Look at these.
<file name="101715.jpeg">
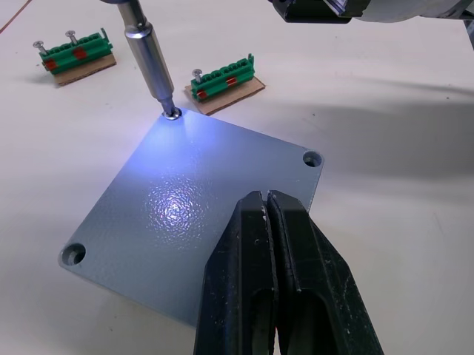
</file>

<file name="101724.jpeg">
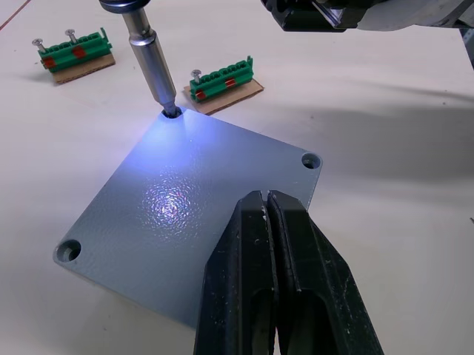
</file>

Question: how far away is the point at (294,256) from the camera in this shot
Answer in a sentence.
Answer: Its depth is about 6.5 cm.

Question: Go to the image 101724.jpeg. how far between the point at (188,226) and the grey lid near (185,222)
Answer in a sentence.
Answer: I'd say 0.2 cm.

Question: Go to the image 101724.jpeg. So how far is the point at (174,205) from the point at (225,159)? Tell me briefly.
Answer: approx 2.7 cm

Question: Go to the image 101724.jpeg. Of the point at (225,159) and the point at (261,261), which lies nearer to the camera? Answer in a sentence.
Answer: The point at (261,261) is nearer the lens.

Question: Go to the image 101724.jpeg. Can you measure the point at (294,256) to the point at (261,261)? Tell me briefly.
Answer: Roughly 0.7 cm.

